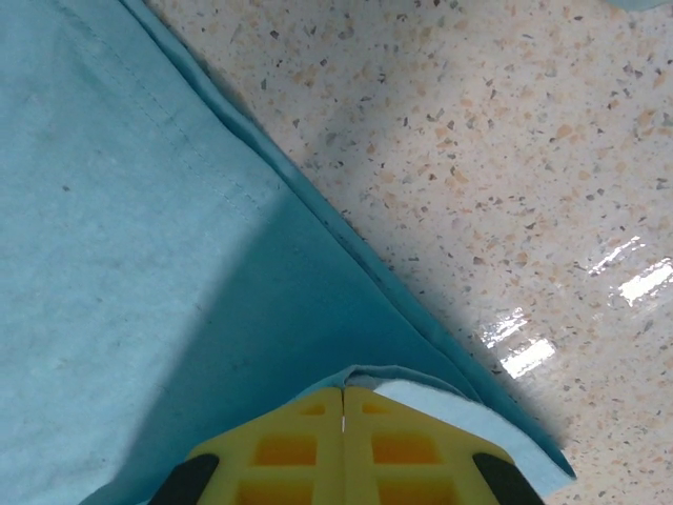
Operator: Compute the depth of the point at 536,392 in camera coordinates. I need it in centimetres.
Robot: About 15 centimetres
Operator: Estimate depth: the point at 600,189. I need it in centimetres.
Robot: About 12 centimetres
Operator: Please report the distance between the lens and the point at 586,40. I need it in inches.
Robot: About 4 inches
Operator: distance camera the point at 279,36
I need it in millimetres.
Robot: About 124 millimetres
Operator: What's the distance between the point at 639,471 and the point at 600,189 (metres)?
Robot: About 0.11 metres
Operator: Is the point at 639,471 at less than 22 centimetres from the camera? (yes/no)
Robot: Yes
